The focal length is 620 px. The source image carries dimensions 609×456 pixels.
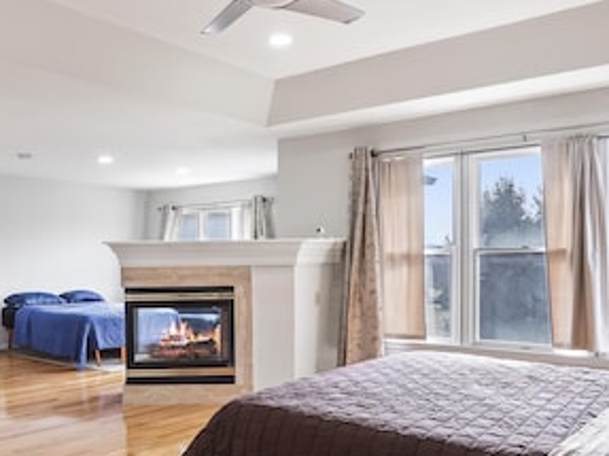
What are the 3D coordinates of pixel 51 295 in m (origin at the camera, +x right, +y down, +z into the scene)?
(-3.31, 0.89, 7.68)

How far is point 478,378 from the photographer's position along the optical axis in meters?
3.00

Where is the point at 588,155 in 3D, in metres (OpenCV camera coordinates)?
(1.88, -0.48, 4.78)

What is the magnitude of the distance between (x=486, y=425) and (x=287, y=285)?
125 inches

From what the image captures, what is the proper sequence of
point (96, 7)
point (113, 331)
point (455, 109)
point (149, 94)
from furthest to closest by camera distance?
point (113, 331)
point (455, 109)
point (149, 94)
point (96, 7)

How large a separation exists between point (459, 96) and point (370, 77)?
63cm

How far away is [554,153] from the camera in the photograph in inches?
193

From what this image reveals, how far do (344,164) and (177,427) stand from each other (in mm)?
2737

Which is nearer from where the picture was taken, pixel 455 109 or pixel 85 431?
pixel 85 431

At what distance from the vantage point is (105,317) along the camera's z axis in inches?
262

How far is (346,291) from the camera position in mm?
5550

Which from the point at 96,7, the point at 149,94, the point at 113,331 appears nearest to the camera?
the point at 96,7

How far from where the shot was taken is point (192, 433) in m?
4.18

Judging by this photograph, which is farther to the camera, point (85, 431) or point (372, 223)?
point (372, 223)

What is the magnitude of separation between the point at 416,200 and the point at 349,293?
0.95 metres

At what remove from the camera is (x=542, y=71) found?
4341 mm

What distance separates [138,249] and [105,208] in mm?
4133

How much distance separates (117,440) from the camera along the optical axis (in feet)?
12.9

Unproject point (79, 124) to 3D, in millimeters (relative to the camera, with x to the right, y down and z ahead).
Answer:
(-1926, -894, 5111)

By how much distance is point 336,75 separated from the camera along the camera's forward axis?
16.3 feet

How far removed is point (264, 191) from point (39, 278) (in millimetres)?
3313

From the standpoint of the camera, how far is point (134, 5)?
347 centimetres

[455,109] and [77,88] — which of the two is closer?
[77,88]
